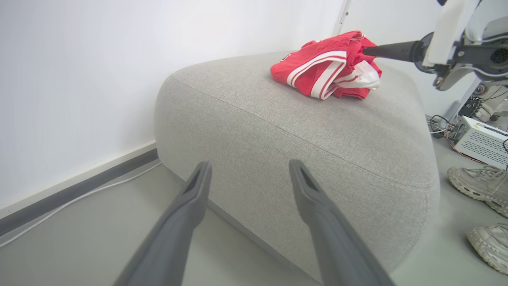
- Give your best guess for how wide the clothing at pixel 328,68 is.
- 8.8 cm
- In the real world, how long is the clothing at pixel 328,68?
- 16.1 cm
